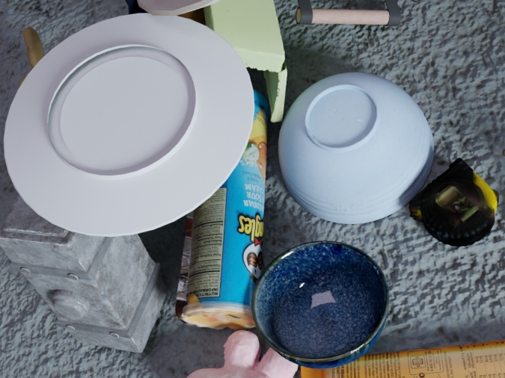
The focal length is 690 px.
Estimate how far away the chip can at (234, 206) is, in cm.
65.3
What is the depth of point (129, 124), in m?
0.541
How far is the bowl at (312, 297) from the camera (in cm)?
58.4
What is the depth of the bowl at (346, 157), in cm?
63.8
